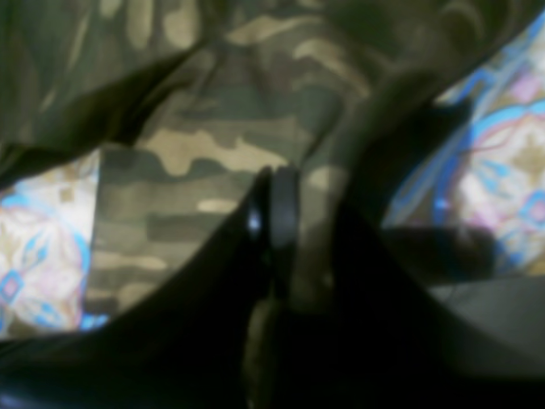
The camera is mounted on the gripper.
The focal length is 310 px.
how far away is the point at <525, 256> from the camera in this shot
(in inches) A rough figure will do. Don't use digits. Answer: Five inches.
From the camera, how far is the point at <485, 225>? (in inches) A rough figure will do. Don't use digits. Answer: Five inches.
i need the depth for the point at <516, 226>
(in inches) A rough figure will do. Don't use digits. Answer: Five inches.
In this picture, how far from the camera is the point at <529, 209>? (in inches) A rough figure will do. Don't use digits. Answer: Five inches.
